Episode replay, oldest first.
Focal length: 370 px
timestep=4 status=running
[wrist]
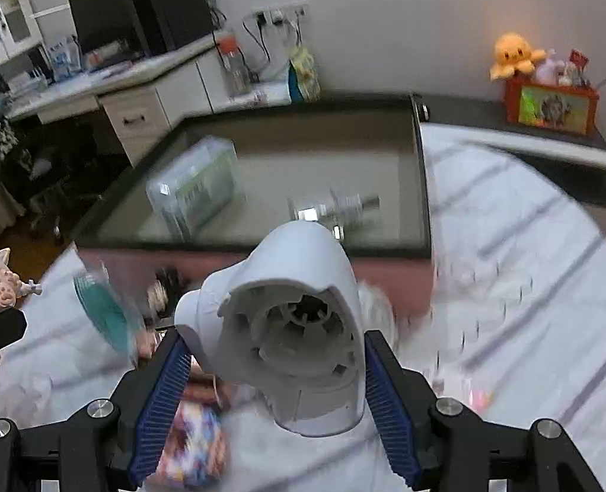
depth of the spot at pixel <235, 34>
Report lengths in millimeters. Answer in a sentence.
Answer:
From the lens, the spot at pixel <235, 34> is about 1332 mm away.
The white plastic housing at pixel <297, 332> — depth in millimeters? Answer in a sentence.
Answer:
Relative to the camera, the white plastic housing at pixel <297, 332> sits at a depth of 117 mm.
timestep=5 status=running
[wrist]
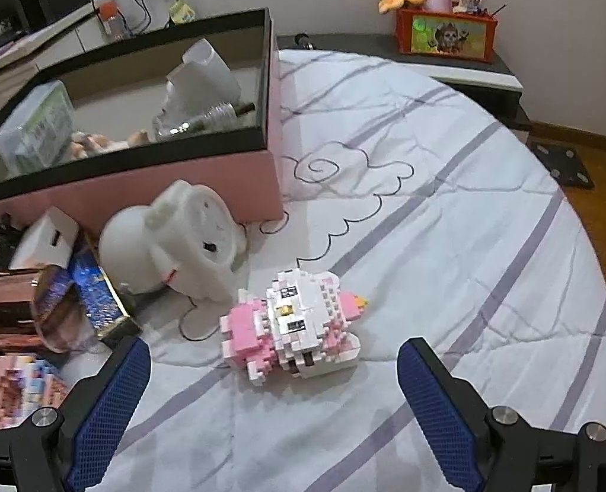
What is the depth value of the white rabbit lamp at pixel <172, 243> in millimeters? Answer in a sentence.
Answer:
The estimated depth of the white rabbit lamp at pixel <172, 243> from the camera is 141 mm.
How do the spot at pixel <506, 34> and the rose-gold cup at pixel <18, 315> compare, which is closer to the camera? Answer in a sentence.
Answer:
Of the spot at pixel <506, 34> and the rose-gold cup at pixel <18, 315>, the camera is closer to the rose-gold cup at pixel <18, 315>.
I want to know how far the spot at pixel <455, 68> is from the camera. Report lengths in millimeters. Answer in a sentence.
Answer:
The distance between the lens and the spot at pixel <455, 68> is 944 mm.
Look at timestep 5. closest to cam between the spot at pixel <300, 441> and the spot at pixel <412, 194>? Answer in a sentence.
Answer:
Looking at the spot at pixel <300, 441> and the spot at pixel <412, 194>, the camera sits closer to the spot at pixel <300, 441>.
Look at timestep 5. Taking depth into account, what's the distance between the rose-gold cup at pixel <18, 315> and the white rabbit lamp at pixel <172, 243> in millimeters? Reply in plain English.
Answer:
Straight-line distance, the rose-gold cup at pixel <18, 315> to the white rabbit lamp at pixel <172, 243>: 84 mm.
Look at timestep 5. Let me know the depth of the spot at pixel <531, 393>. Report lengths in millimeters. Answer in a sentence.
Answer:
In camera coordinates, the spot at pixel <531, 393> has a depth of 121 mm.
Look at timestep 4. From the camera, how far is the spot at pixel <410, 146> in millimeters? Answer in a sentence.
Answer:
The spot at pixel <410, 146> lies at roughly 365 mm from the camera.
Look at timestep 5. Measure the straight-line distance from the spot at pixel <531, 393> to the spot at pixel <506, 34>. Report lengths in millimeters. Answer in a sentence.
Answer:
Measured point to point, the spot at pixel <531, 393> and the spot at pixel <506, 34> are 1430 mm apart.
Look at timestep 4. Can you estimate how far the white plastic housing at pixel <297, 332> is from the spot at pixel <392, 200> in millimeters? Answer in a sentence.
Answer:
The distance separating the spot at pixel <392, 200> and the white plastic housing at pixel <297, 332> is roughly 219 mm.
